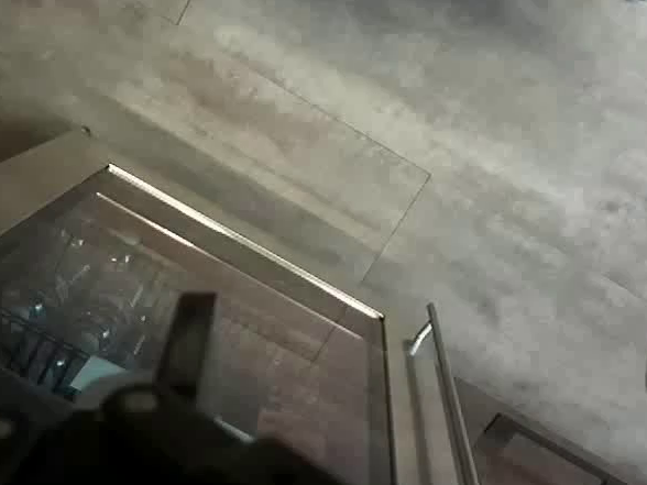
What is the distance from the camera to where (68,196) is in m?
0.972

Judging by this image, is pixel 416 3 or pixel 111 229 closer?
pixel 111 229

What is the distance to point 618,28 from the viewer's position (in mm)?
1204

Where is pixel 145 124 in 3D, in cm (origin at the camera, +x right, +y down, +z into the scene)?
(-28.5, -18.9, 127.9)

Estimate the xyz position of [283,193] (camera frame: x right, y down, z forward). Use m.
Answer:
(-0.066, -0.080, 1.304)

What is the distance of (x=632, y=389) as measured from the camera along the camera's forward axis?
4.515 ft

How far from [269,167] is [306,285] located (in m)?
0.233

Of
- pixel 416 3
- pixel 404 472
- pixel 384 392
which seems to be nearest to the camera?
pixel 404 472

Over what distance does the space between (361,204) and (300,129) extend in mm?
155

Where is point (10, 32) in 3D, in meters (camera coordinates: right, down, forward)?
(-0.492, -0.330, 1.246)

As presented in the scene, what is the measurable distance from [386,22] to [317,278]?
1.311 ft

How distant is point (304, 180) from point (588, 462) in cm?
59.3

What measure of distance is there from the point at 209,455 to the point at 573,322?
4.334 feet

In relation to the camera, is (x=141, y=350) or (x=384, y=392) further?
(x=384, y=392)

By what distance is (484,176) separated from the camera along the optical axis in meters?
1.280

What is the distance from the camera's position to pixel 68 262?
898mm

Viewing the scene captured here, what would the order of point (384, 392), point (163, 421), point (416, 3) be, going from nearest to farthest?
1. point (163, 421)
2. point (384, 392)
3. point (416, 3)

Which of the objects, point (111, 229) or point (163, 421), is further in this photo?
point (111, 229)

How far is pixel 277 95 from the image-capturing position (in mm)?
1257

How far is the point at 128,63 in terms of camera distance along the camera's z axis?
1.252 meters

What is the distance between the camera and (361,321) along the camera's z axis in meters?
1.161

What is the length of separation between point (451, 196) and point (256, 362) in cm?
49.8

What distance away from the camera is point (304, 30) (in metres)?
1.226
